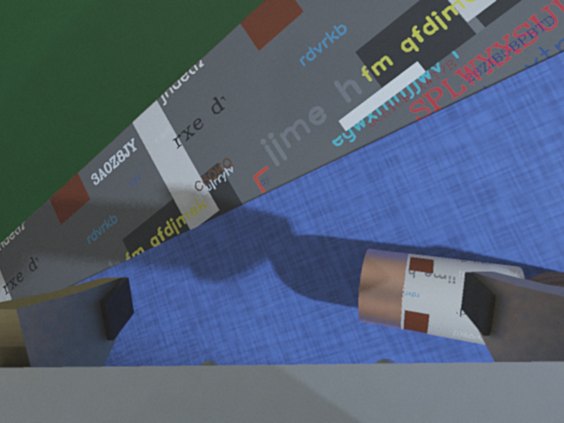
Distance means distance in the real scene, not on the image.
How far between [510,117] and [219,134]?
0.494 feet

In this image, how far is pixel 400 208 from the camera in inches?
7.20

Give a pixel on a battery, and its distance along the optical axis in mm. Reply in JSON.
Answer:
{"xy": [419, 293], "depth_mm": 148}

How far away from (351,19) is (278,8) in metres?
0.044

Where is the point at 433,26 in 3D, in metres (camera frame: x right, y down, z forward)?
(0.074, -0.090, 0.182)

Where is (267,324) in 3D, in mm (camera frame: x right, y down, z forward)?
(-8, 62, 206)

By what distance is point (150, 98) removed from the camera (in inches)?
46.26

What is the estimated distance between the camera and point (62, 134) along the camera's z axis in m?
1.307

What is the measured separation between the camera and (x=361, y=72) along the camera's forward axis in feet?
0.635

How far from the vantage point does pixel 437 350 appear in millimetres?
175

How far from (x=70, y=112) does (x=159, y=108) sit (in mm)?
1269

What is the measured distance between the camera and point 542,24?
0.165 m

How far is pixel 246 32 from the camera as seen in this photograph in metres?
0.219

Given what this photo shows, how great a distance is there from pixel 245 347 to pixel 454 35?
0.635 ft

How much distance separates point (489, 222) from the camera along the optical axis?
6.64 inches
